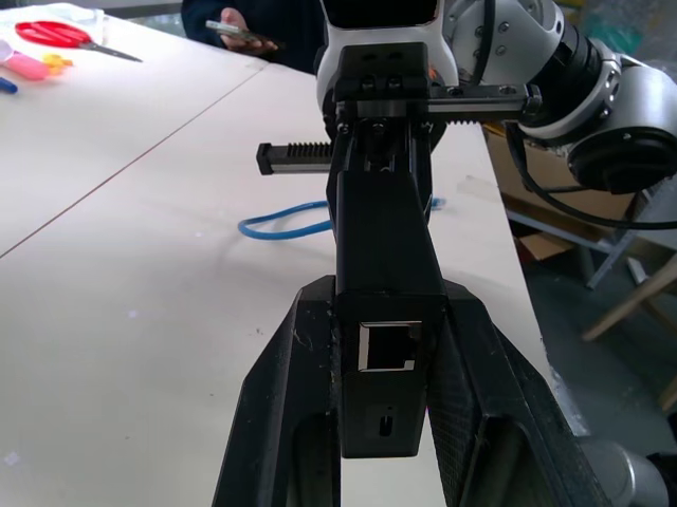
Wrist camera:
* **the surface at (36, 230) depth value (centimeters):** 28.0
* **the small black box located at (384, 318) camera distance (centimeters):** 7.6
